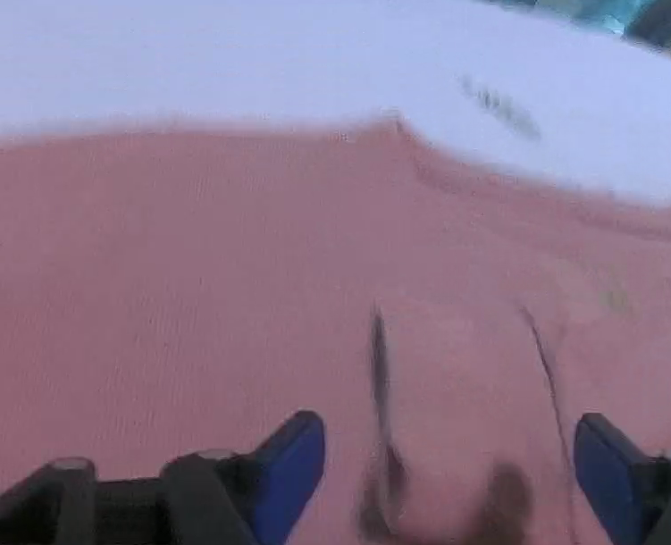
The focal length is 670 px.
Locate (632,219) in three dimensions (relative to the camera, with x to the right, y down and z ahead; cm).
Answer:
(14.6, -2.7, 30.2)

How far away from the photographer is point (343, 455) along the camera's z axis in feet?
0.585

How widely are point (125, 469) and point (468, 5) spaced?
41.4 cm

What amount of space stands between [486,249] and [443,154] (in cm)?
6.3

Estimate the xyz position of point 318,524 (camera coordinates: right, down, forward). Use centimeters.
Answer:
(-0.6, 6.4, 16.1)

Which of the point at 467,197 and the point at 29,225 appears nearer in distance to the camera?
the point at 29,225

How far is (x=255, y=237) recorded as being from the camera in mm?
232

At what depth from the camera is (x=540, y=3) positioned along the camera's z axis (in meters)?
1.246

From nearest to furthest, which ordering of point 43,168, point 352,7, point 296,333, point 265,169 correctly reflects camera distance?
point 296,333 → point 43,168 → point 265,169 → point 352,7

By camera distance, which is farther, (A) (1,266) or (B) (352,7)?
(B) (352,7)

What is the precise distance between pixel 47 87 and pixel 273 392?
184mm

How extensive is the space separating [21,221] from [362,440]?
134 millimetres

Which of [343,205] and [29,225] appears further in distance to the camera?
[343,205]

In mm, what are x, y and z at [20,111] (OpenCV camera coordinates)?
(-137, -67, 255)

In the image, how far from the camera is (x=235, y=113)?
0.289m

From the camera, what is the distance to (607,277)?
10.40 inches

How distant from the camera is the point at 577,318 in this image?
0.790ft

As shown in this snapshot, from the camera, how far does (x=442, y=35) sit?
15.94 inches

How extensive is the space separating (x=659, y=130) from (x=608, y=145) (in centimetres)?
6.6

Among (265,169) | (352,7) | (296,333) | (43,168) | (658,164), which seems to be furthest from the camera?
(352,7)

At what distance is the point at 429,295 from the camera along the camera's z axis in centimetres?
23.2

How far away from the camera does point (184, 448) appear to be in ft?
0.551

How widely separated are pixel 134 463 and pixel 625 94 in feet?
1.302
